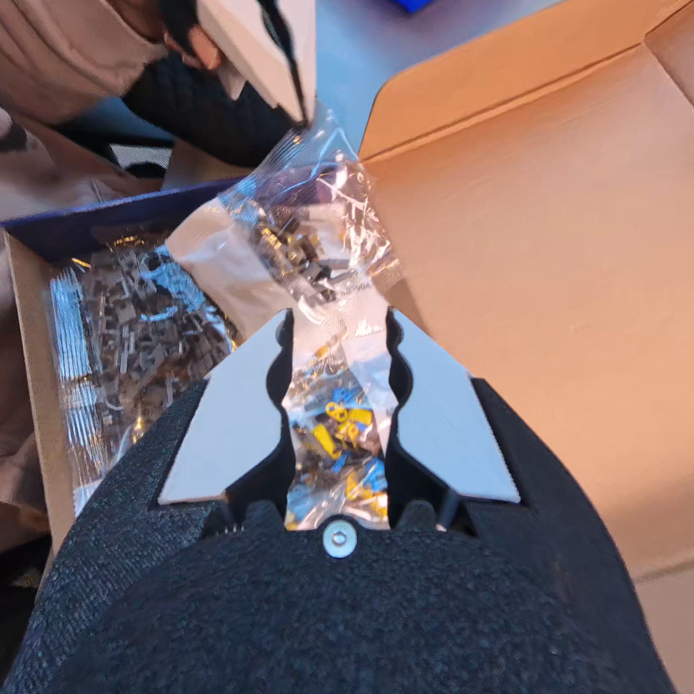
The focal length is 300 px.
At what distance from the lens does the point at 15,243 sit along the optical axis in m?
0.183

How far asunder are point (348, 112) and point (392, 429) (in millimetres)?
339

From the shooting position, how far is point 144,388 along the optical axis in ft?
0.604

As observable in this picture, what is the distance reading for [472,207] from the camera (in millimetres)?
214

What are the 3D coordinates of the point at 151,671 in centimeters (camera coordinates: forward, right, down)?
(3.9, -2.5, 4.1)

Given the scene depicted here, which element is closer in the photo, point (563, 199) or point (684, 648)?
point (684, 648)

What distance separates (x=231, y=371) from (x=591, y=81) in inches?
12.37

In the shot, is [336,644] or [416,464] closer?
[336,644]

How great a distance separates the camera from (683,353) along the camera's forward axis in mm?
185

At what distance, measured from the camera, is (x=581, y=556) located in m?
0.054

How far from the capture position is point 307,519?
0.181m

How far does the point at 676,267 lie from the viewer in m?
0.192

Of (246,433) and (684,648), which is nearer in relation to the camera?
(246,433)

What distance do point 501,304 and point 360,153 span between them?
146 mm

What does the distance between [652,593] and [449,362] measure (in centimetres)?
18.9

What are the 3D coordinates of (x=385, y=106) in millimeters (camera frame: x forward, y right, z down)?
(186, 24, -149)

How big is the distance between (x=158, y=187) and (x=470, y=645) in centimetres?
37.4

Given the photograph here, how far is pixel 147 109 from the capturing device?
0.271 meters

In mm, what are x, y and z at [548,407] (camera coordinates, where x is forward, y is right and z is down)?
(190, 125, 37)

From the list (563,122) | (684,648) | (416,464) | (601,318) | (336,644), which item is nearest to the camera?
(336,644)

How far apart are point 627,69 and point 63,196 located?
1.419 feet

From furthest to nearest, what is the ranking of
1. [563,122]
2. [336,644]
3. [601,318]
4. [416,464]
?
[563,122], [601,318], [416,464], [336,644]

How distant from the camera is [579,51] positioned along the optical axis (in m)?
0.201
